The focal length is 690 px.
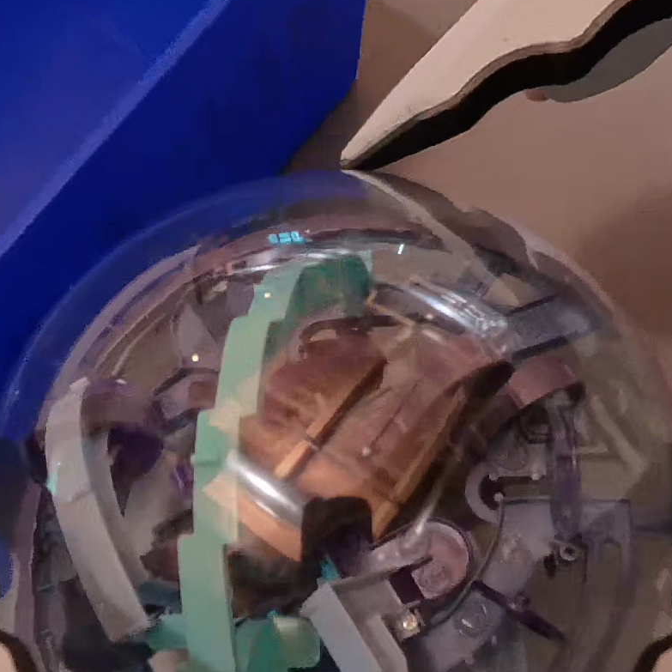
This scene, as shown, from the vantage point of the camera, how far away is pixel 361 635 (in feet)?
0.32

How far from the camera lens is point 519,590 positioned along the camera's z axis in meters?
0.11

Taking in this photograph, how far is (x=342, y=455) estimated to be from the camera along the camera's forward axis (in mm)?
107

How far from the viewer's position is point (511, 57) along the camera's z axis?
141 mm
